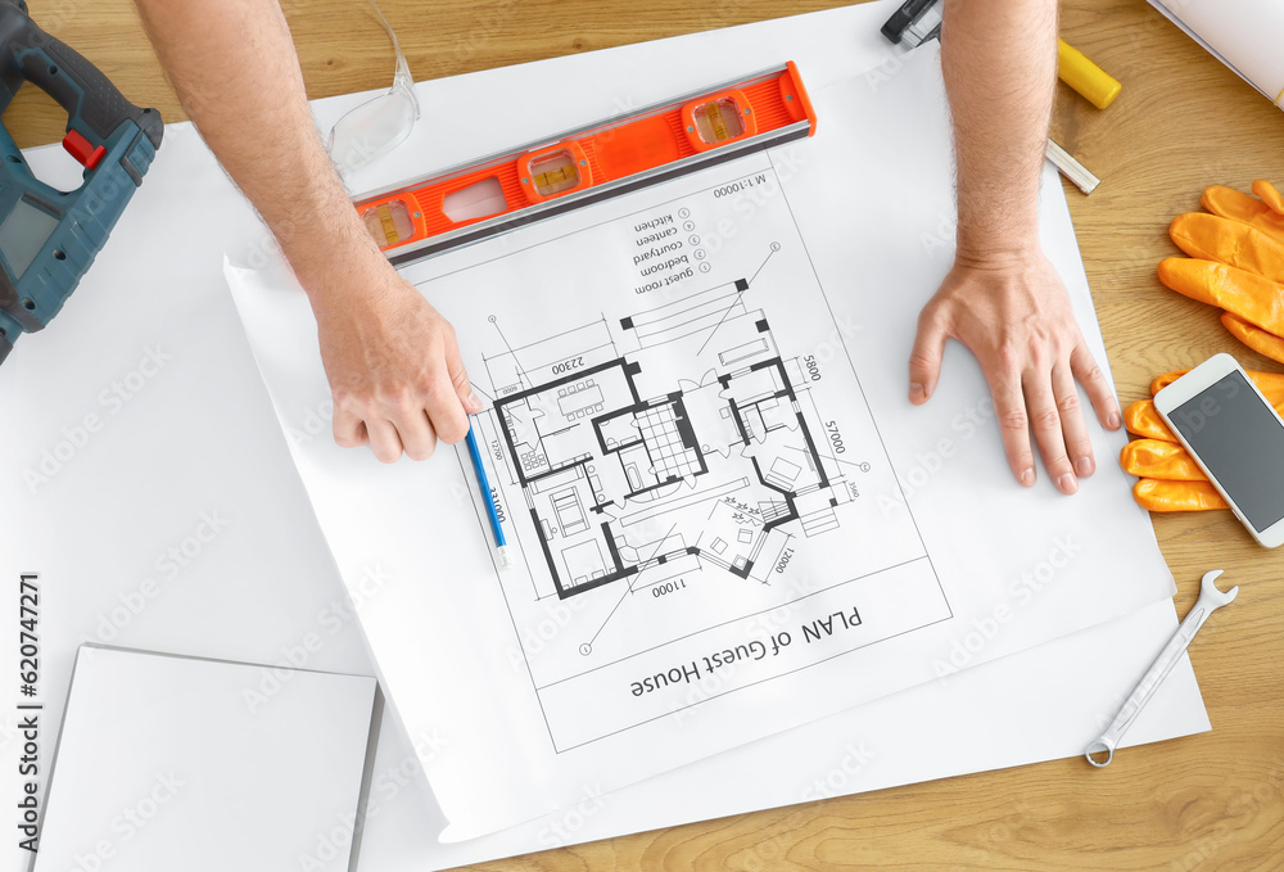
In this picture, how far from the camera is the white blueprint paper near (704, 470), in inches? 33
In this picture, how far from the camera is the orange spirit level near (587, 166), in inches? 35
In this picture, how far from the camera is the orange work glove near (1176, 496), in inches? 34
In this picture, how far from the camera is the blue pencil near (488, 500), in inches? 33
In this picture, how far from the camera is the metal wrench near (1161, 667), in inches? 33
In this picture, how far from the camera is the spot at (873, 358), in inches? 34
